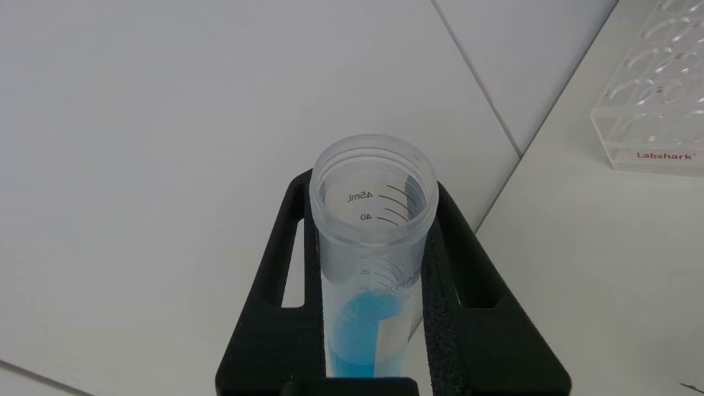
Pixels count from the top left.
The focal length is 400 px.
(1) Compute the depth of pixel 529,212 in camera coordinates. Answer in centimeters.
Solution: Maybe 41.8 cm.
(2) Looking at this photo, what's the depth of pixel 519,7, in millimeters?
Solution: 423 mm from the camera.
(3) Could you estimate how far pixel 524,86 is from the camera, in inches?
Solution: The depth is 17.8 in.
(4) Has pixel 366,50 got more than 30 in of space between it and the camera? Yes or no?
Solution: No
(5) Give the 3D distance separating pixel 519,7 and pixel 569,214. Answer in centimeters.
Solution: Roughly 21.8 cm in a straight line.
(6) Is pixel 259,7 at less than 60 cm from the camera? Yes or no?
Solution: Yes
